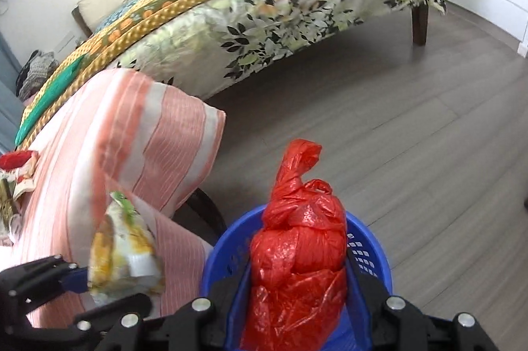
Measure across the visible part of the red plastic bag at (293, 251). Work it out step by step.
Physical size: about 4.4 cm
Endpoints: (250, 247), (345, 256)
Size in the image = sqrt((345 - 250)^2 + (256 - 247)^2) = 95 px
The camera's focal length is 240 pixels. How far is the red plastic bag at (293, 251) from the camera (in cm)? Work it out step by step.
Depth = focal length * physical size / size in the image = 240 * 4.4 / 95 = 11.1 cm
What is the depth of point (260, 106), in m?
0.828
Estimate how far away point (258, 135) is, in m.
0.768
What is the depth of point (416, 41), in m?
0.825
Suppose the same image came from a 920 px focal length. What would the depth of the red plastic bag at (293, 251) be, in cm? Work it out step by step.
Depth = focal length * physical size / size in the image = 920 * 4.4 / 95 = 42.6 cm
